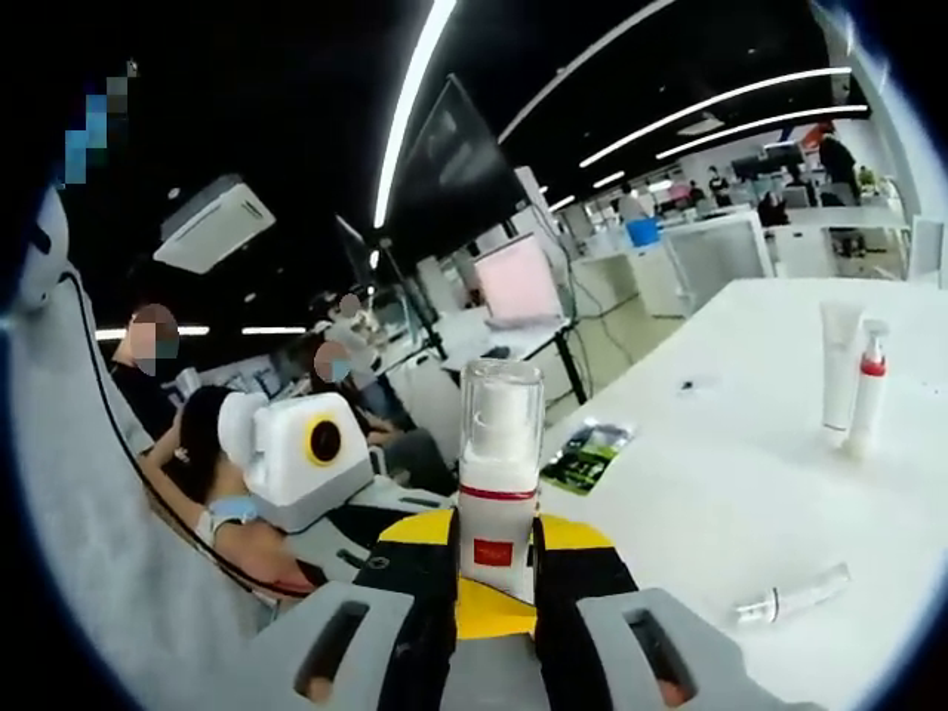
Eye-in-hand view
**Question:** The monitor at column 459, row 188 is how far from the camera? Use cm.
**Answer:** 68.4 cm

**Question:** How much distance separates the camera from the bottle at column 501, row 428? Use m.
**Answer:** 0.097 m

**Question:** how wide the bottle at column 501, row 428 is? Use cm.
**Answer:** 2.7 cm

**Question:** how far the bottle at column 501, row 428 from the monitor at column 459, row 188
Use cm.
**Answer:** 76.2 cm

